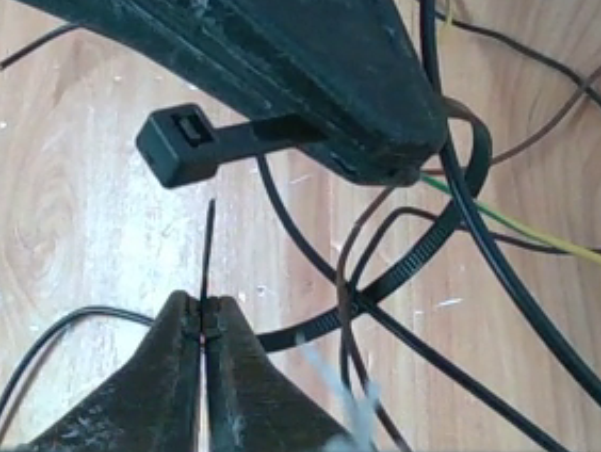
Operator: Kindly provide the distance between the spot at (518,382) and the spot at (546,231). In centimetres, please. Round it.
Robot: 4 centimeters
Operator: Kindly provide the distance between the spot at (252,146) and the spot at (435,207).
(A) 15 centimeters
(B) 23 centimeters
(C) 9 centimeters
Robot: (A)
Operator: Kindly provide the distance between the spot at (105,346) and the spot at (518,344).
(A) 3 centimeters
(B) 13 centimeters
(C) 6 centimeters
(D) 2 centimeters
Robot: (B)
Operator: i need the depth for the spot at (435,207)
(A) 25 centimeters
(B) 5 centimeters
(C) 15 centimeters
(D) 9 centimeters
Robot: (A)
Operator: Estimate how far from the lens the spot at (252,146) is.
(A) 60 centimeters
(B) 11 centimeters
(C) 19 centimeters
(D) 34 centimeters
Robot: (B)
